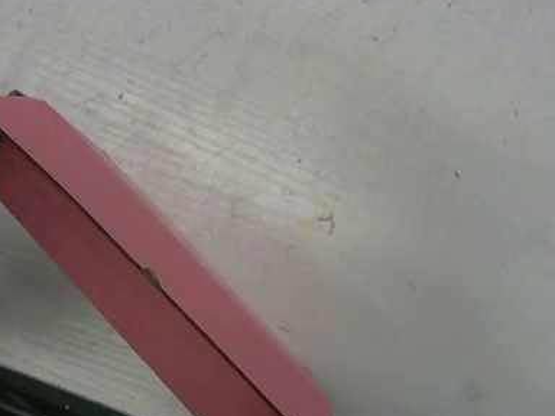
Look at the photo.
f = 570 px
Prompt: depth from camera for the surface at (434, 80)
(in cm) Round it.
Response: It's 24 centimetres away.

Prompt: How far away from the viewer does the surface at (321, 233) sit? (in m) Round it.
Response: Approximately 0.24 metres.

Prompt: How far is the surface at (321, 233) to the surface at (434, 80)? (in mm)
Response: Looks like 83 millimetres.

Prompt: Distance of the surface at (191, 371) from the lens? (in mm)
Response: Around 146 millimetres.

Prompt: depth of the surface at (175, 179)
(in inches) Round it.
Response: About 9 inches from the camera.

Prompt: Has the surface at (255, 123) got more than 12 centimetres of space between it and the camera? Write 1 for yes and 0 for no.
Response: 1

